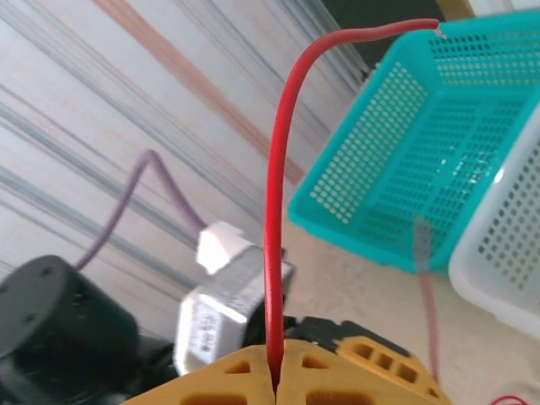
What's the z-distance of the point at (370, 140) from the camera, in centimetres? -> Its depth is about 66.0 cm.
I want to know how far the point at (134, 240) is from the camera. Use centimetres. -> That's 74.3 cm.
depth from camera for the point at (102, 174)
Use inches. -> The depth is 27.3 in.
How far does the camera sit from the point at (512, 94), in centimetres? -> Depth: 59.3 cm.
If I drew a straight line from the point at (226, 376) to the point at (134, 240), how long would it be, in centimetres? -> The distance is about 70.5 cm.
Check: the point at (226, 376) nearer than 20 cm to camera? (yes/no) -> Yes
